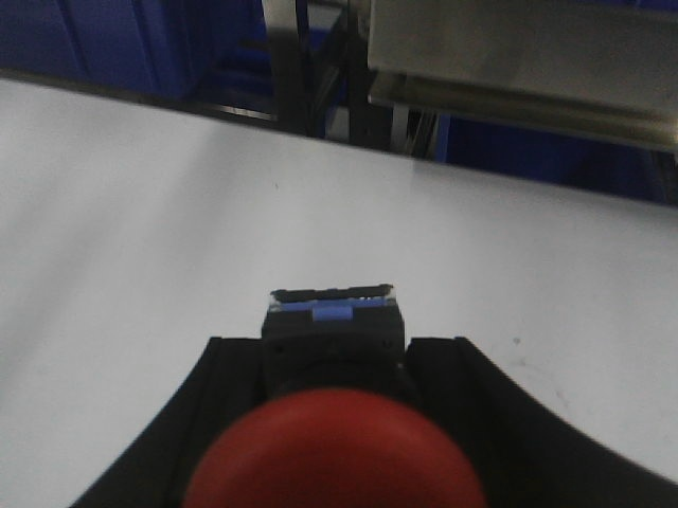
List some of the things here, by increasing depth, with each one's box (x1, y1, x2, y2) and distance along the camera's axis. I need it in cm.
1. metal shelf: [369, 0, 678, 150], 38.7 cm
2. blue plastic crate: [0, 0, 261, 97], 61.1 cm

